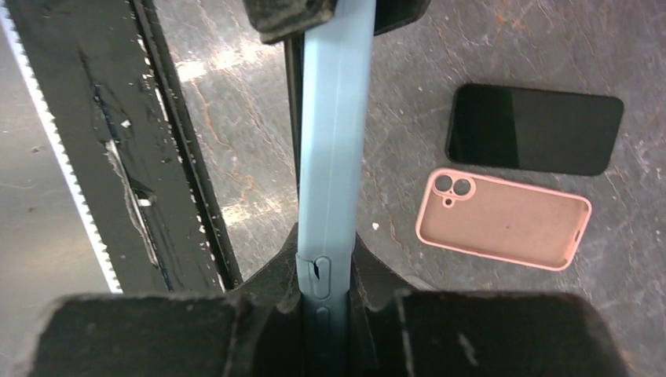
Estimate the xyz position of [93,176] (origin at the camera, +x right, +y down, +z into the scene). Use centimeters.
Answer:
(-24.5, -1.3, 34.4)

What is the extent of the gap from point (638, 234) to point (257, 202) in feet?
1.22

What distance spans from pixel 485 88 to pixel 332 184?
284 millimetres

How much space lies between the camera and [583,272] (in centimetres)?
33.4

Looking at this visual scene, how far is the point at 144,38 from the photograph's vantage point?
0.32 m

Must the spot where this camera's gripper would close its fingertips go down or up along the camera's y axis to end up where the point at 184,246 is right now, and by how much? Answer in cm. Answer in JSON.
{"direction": "down", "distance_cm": 4.2}

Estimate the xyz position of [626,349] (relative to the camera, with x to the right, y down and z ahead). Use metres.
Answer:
(0.305, 0.166, 0.348)

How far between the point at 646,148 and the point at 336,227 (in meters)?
0.37

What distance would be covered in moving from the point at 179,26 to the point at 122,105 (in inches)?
3.78

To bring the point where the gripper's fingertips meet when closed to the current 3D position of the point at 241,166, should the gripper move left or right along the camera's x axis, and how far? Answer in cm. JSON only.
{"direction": "left", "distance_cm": 8.7}

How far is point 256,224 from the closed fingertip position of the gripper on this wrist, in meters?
0.21

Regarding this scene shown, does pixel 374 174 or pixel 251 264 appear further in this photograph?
pixel 251 264

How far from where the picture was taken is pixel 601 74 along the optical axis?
0.29 m

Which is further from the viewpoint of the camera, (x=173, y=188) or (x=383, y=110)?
(x=173, y=188)

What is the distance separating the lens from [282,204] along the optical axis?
1.116 ft

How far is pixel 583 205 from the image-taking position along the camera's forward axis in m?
0.32

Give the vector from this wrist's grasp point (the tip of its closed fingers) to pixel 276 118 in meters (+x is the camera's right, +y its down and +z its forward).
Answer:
(-0.051, -0.085, 0.173)

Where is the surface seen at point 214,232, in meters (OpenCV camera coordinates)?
(-0.122, 0.046, 0.354)

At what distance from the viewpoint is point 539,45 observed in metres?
0.29

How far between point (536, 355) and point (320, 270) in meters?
0.05

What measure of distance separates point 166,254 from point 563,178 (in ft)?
1.33

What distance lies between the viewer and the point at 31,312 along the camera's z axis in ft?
1.26

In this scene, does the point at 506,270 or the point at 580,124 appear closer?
the point at 580,124

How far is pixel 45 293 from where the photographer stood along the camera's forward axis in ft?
1.24

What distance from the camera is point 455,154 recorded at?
1.019 feet
